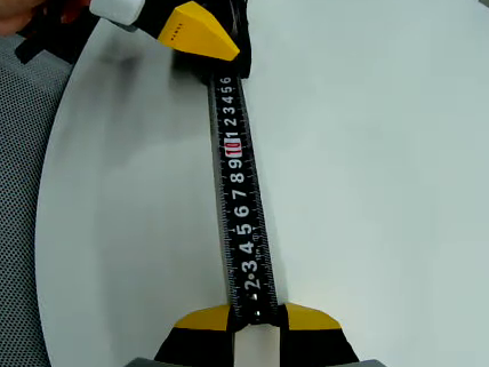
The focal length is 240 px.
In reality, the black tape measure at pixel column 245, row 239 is 2.1 centimeters wide.
